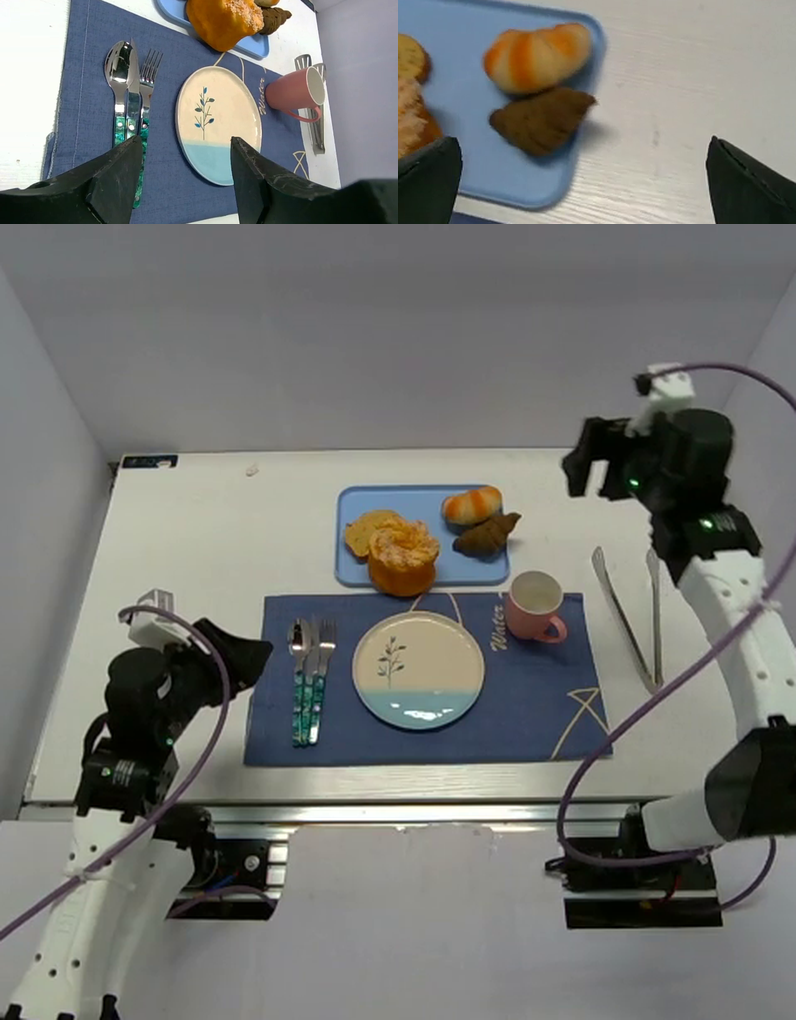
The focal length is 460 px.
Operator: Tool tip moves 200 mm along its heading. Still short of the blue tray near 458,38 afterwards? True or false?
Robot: True
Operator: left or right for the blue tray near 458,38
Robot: Left
